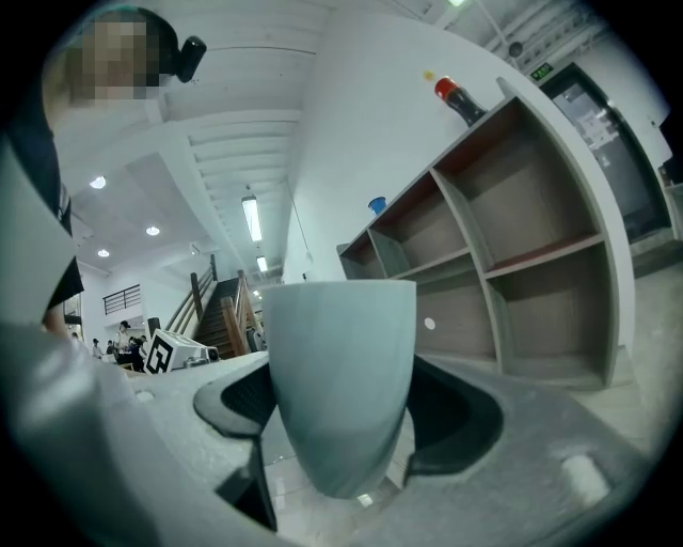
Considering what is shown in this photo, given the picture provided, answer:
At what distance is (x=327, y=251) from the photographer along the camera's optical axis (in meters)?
1.382

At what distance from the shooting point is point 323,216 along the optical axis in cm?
125.8

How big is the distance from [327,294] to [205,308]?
203.54 inches

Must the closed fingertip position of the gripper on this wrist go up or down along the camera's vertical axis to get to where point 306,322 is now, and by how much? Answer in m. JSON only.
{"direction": "up", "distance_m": 0.036}

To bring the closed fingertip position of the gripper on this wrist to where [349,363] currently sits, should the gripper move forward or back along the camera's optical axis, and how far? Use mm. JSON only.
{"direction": "back", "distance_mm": 53}

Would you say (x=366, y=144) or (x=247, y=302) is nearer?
(x=366, y=144)

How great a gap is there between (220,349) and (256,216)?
7.660 feet

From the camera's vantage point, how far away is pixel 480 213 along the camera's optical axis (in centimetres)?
33.6

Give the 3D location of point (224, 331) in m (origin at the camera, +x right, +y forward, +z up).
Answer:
(-2.294, 2.619, -1.127)

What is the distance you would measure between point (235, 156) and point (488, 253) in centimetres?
236.3

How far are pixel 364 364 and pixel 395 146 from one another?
2.352ft

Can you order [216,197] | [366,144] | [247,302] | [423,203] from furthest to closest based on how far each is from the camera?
[247,302]
[216,197]
[366,144]
[423,203]

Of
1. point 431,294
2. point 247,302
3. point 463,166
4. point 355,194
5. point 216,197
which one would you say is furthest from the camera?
point 247,302

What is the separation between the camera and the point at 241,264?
378.8cm

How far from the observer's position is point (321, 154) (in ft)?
3.355

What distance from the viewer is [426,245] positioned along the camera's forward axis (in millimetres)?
529

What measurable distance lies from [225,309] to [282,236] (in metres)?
1.815

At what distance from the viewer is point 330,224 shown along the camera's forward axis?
1191mm

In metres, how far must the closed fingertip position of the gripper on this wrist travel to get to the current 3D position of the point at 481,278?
0.351

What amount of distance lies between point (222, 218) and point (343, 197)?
2.469m

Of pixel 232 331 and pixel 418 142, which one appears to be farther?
pixel 232 331

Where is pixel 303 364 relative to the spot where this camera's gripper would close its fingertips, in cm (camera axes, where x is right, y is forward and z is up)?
(-0.8, -5.0, 1.8)

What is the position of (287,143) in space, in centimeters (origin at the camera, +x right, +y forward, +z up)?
(-66.4, 157.1, 156.0)

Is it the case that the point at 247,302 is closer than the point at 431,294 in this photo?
No

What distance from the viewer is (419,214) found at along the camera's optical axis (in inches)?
20.36

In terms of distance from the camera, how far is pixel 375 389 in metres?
0.056

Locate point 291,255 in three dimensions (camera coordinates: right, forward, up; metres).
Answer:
(-0.956, 2.927, 0.333)
